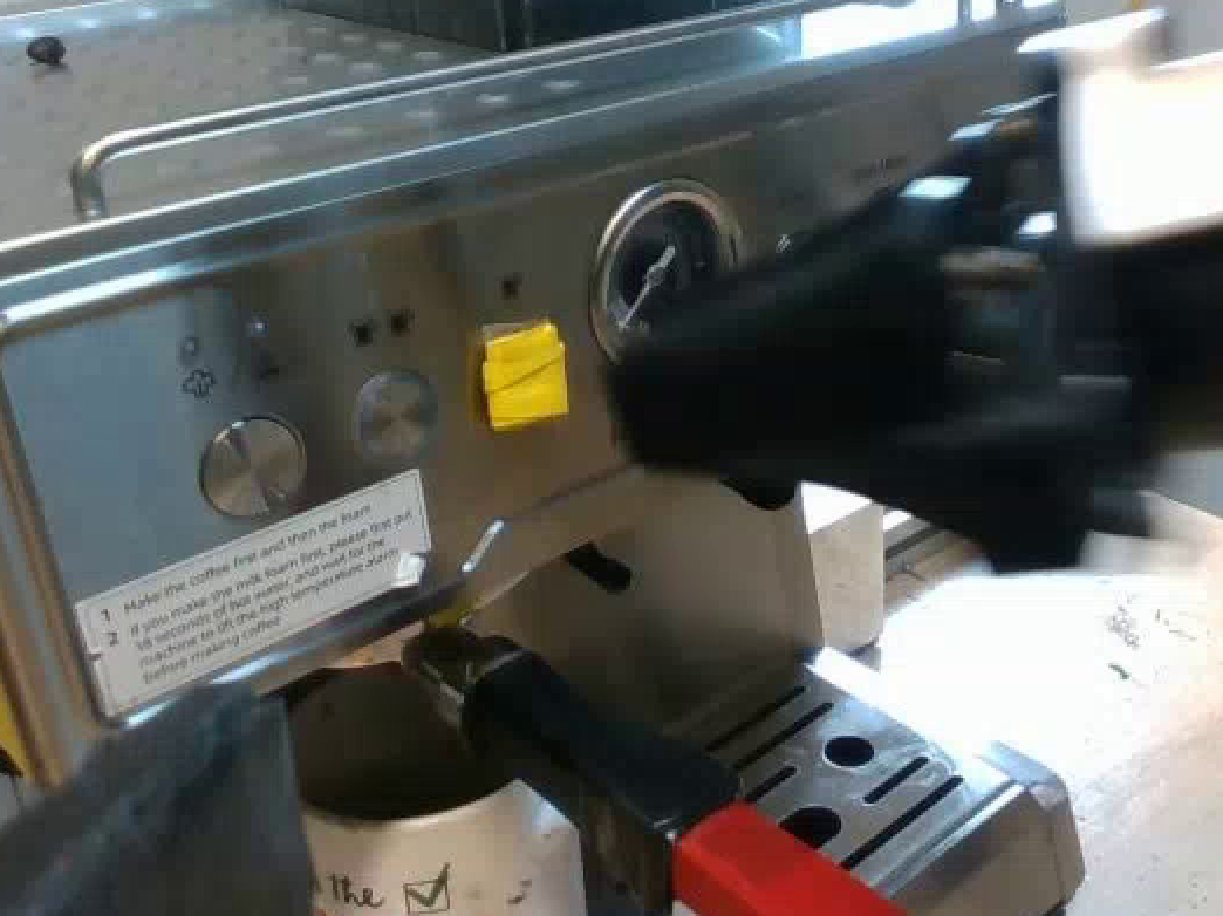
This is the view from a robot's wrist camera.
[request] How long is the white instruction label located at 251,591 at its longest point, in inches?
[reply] 2.7
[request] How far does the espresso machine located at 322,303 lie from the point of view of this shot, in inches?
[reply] 10.5
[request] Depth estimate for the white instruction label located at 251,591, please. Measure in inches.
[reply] 10.7
